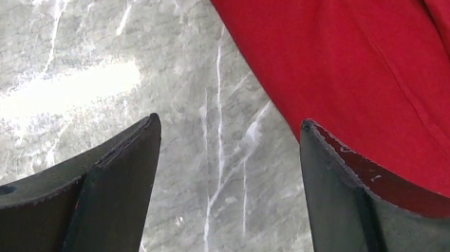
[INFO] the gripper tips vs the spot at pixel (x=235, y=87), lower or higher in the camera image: lower
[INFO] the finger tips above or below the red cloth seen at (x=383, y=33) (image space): below
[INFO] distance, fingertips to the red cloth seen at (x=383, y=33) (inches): 9.1
